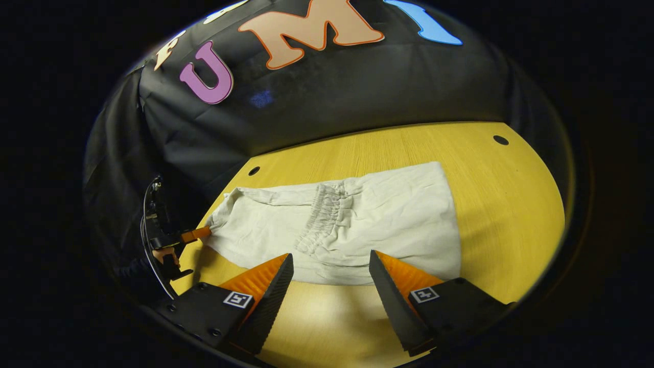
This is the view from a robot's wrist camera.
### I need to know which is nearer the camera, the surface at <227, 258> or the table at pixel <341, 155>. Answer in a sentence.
Checking the surface at <227, 258> against the table at pixel <341, 155>, the one with less depth is the surface at <227, 258>.

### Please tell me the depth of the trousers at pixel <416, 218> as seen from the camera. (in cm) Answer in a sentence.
From the viewpoint of this photo, the trousers at pixel <416, 218> is 20.2 cm away.

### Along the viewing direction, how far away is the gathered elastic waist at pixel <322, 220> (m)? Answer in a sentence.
Seen from the camera, the gathered elastic waist at pixel <322, 220> lies at a depth of 0.259 m.

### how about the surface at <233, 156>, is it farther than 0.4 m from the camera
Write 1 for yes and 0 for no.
1

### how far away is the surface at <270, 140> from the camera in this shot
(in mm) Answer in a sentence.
The surface at <270, 140> has a depth from the camera of 601 mm.

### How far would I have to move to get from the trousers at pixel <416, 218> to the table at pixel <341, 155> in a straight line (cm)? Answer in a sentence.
The distance from the trousers at pixel <416, 218> to the table at pixel <341, 155> is 33.1 cm.

